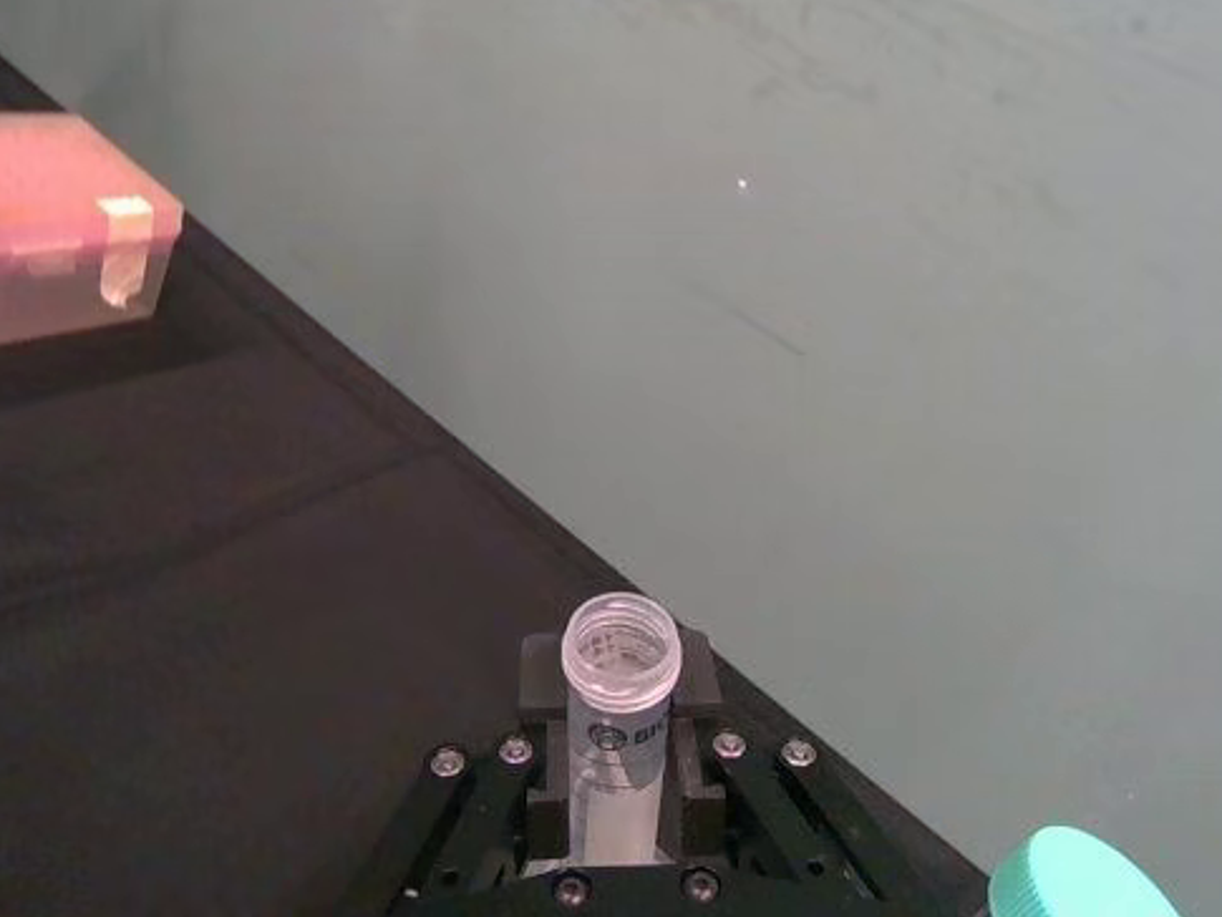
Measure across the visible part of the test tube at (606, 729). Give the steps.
Physical span ≈ 1.4 cm
Endpoints: (568, 729), (666, 729)
Span in the image = 666 - 568 = 98 px
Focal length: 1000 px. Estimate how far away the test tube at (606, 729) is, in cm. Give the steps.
Depth = focal length * physical span / span in the image = 1000 * 1.4 / 98 = 14.3 cm
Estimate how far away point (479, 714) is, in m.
0.321
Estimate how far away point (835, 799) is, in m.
0.124
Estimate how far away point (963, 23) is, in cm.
60.3
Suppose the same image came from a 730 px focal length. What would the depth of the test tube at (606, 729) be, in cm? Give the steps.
Depth = focal length * physical span / span in the image = 730 * 1.4 / 98 = 10.4 cm
